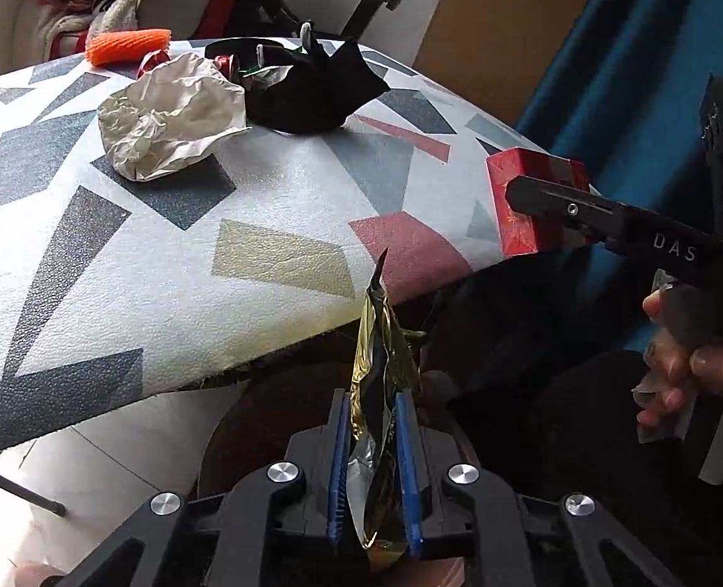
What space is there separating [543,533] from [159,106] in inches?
13.42

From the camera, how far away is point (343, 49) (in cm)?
32.7

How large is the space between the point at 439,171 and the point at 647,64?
1.543 ft

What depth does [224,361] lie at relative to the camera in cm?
18.9

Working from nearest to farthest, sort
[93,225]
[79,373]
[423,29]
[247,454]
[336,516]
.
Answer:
[336,516] → [79,373] → [93,225] → [247,454] → [423,29]

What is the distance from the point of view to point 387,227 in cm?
28.2

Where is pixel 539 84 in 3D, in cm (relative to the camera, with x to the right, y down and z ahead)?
(38.7, -46.2, 69.1)

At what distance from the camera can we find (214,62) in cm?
28.4

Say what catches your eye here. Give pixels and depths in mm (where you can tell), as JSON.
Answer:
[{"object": "blue curtain", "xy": [685, 42]}, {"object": "black bag", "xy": [310, 85], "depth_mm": 327}, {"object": "orange foam net", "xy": [129, 45]}, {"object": "crumpled gold foil wrapper", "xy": [382, 361]}]

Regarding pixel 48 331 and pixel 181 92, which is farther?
pixel 181 92

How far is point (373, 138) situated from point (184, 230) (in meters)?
0.228

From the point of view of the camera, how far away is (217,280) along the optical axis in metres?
0.207

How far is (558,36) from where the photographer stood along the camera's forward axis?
0.605 meters

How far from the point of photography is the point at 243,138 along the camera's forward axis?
312 mm

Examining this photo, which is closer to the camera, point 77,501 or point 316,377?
point 316,377

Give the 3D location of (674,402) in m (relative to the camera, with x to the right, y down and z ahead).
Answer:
(0.170, 0.059, 0.152)

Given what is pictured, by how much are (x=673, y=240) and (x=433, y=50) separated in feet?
2.689

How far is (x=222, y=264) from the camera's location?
216mm
